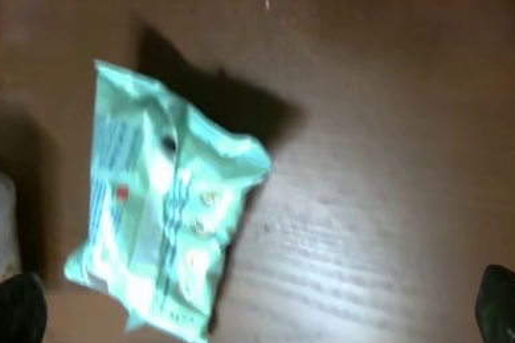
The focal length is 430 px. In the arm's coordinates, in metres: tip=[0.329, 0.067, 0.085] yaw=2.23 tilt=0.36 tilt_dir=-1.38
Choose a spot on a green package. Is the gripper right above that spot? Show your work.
Green package: at (175, 171)
Spot straight below the gripper: (327, 175)
Gap right in the image ≈ -0.058 m
Gap up in the image ≈ 0.003 m
Image right, in the arm's axes = (cos(yaw), sin(yaw)) = (cos(2.23), sin(2.23)) = (-0.612, 0.790)
Image up, in the arm's axes = (-sin(yaw), cos(yaw)) = (-0.790, -0.612)
Move = gap right × image right + gap up × image up = -0.058 × (-0.612, 0.790) + 0.003 × (-0.790, -0.612) = (0.033, -0.048) m
Goal = tip + move = (0.329, 0.067) + (0.033, -0.048) = (0.362, 0.019) m
Distance to move = √(0.033² + (-0.048)²) = 0.058 m
Lined up (within 0.02 m)? 0.058 ≥ 0.02, so no
